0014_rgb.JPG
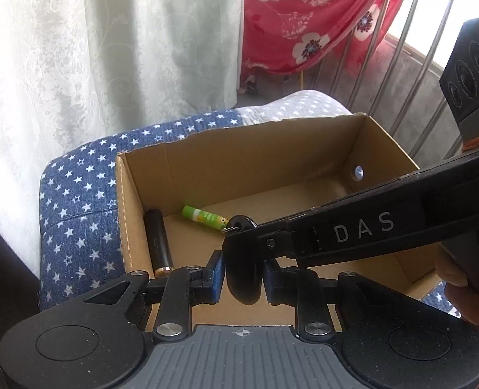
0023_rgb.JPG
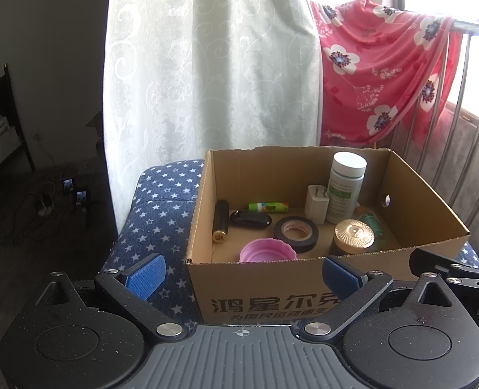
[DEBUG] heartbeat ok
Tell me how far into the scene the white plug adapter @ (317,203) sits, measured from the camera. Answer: 35.1cm
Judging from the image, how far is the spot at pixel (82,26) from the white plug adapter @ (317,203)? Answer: 222.9cm
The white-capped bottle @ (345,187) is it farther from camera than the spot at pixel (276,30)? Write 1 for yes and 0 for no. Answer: 0
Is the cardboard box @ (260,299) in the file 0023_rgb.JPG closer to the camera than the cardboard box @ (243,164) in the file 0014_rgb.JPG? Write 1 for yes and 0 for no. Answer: 1
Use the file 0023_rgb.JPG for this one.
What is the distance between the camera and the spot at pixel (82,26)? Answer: 139.6cm
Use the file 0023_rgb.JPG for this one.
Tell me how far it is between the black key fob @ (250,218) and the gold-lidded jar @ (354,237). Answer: 15.1cm
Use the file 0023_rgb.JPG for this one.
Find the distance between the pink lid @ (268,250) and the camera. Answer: 31.9cm
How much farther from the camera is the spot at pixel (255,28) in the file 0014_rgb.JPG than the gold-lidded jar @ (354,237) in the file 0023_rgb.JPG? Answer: 75.5cm
